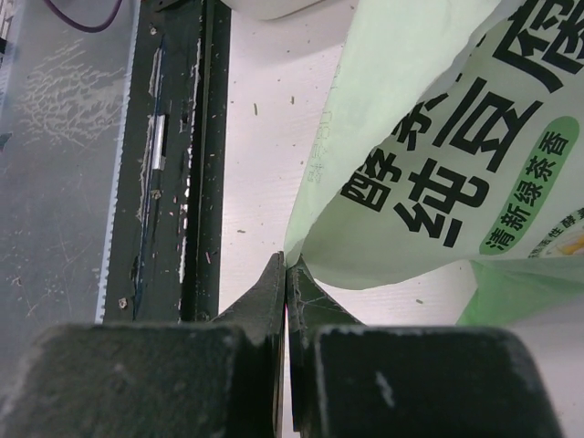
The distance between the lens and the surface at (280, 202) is 32.7cm.
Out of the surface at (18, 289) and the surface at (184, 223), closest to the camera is the surface at (184, 223).
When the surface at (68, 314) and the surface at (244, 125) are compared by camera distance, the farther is the surface at (68, 314).
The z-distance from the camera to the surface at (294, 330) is 7.3cm.
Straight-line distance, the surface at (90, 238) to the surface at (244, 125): 24.3cm.
